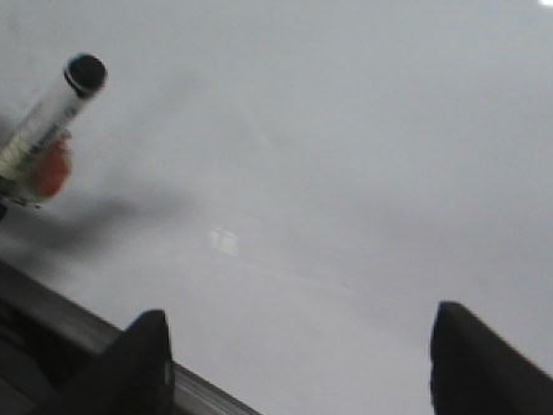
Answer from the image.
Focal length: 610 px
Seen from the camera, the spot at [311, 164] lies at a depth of thirty centimetres.
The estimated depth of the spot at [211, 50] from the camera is thirty-three centimetres.
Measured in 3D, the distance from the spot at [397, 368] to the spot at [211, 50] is nineteen centimetres.
